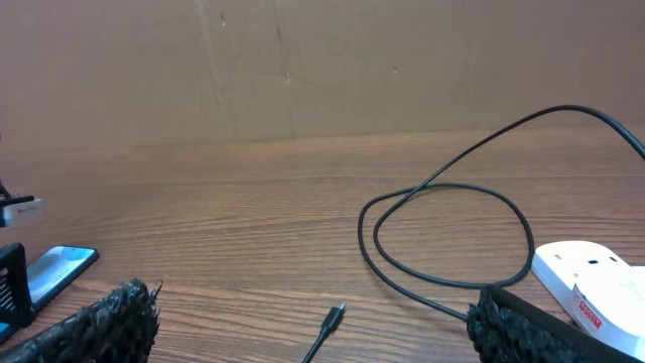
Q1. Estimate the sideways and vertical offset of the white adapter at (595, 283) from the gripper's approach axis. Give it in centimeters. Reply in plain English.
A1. To center the white adapter at (595, 283) on the tool axis, the gripper moves 20.6 centimeters right and 10.0 centimeters down.

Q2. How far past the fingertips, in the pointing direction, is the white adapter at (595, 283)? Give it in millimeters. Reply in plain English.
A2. Projected onto the approach axis, the distance from the fingertips to the white adapter at (595, 283) comes to 118 millimeters.

